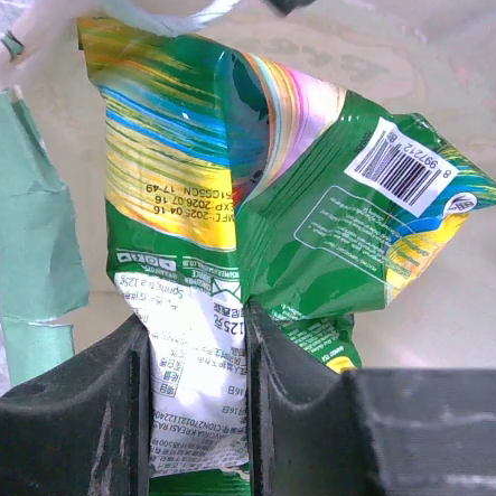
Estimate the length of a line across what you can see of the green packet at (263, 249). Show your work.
Physical size ≈ 10.8 cm
Edge pixels: (107, 269), (460, 226)
Apparent size = √((460 − 107)² + (269 − 226)²) = 356 px
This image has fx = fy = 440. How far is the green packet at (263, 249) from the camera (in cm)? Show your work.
Depth = focal length × physical size / apparent size = 440 × 10.8 / 356 = 13.3 cm
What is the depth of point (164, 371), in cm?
11.2
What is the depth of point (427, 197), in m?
0.133
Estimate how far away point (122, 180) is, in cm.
11.0
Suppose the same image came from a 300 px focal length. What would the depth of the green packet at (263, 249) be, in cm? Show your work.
Depth = focal length × physical size / apparent size = 300 × 10.8 / 356 = 9.1 cm
